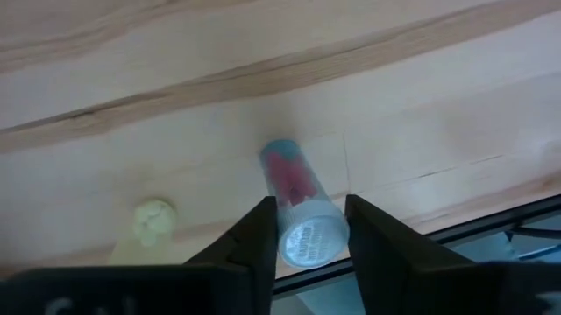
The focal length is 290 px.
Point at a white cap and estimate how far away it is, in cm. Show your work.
Location: (312, 222)
Endpoints: (280, 235), (348, 232)
Size in the image = √((348 − 280)² + (235 − 232)²) = 68 px
Physical size ≈ 2.3 cm
Distance = focal length × physical size ÷ size in the image = 290 × 2.3 ÷ 68 = 9.8 cm
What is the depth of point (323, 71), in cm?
13.1
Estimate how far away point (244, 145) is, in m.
0.142
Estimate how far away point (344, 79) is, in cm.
13.5
